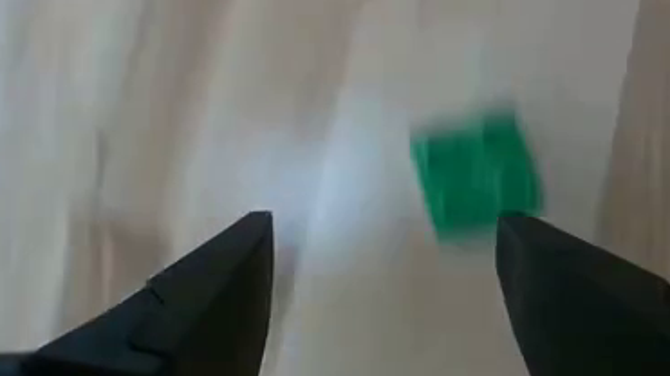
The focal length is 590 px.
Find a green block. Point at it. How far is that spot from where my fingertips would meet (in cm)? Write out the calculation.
Where the fingertips would meet: at (382, 245), depth ≈ 11.0 cm
Green block: at (475, 174), depth ≈ 16.9 cm
Ahead = object depth - fingertip depth = 16.9 - 11.0 = 5.9 cm
Right of the fingertips ≈ 3.2 cm
Down from the fingertips ≈ -1.0 cm
Distance = sqrt(ahead^2 + right^2 + down^2) = sqrt(5.9^2 + 3.2^2 + (-1.0)^2) = 6.8 cm
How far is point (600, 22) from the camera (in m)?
0.189
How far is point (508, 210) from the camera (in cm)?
16.6
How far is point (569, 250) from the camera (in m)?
0.088
